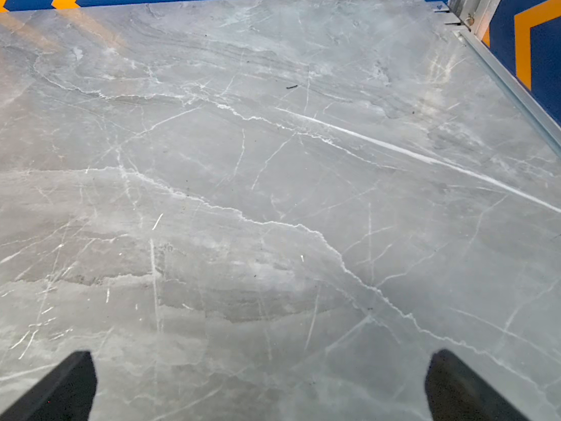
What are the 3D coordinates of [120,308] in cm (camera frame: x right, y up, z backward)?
(-8.5, -4.7, -18.1)

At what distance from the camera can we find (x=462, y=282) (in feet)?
0.64

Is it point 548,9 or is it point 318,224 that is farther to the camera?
point 548,9

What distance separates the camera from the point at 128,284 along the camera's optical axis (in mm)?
188

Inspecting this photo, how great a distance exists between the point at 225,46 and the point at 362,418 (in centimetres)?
30.1

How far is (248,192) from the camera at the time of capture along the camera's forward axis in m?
0.23

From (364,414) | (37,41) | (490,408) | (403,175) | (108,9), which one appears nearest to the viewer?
(490,408)

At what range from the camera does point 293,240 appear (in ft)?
0.68

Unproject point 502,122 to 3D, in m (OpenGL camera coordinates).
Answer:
(0.171, 0.065, -0.270)

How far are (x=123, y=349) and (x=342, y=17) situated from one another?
354 millimetres

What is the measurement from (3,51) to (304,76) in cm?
30.2

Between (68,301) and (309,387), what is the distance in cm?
13.1

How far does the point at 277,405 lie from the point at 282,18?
1.110 feet

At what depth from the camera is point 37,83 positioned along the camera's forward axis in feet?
0.94

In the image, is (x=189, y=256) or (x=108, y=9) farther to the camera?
(x=108, y=9)

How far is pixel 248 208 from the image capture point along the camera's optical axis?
21.9 cm

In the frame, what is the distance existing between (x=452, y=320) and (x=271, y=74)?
0.22 metres

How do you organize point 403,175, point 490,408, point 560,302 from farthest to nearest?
1. point 403,175
2. point 560,302
3. point 490,408

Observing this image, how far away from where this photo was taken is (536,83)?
35.7 cm

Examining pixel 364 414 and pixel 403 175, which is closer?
pixel 364 414

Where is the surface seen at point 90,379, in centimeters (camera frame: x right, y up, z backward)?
(-5.3, -4.3, -9.6)

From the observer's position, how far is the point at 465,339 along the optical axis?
18.0cm

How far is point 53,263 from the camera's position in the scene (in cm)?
19.4
